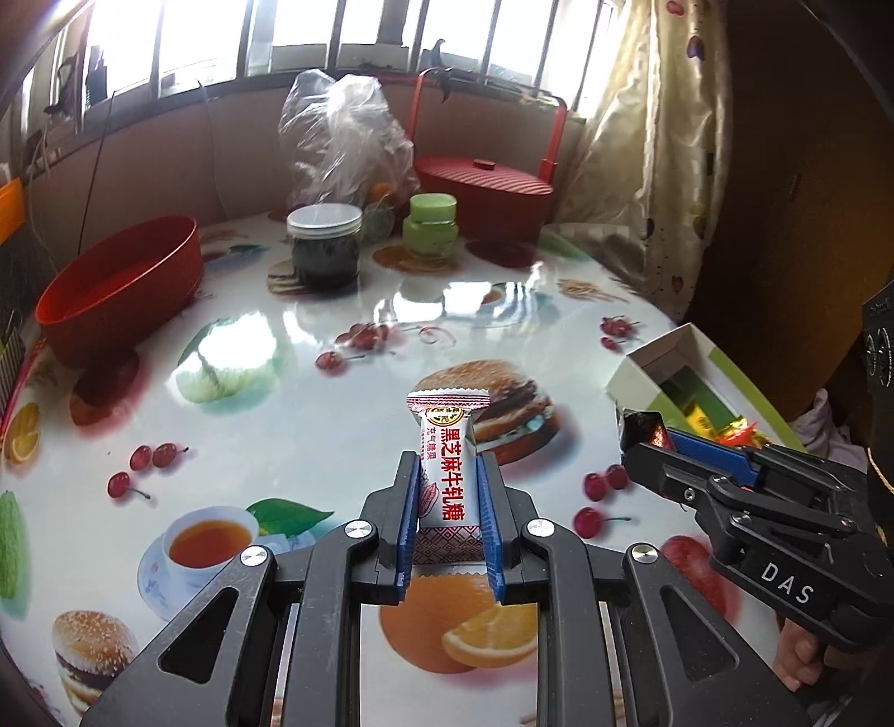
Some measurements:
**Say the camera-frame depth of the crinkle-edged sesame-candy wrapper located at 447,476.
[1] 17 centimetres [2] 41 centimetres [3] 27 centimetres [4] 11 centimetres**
4

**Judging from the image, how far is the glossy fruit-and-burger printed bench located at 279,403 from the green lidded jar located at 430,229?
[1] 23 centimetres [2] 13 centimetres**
1

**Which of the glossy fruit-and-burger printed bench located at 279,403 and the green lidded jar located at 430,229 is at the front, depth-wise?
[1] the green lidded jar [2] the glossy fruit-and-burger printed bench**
2

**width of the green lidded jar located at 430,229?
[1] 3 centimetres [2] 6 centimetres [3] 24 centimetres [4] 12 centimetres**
2

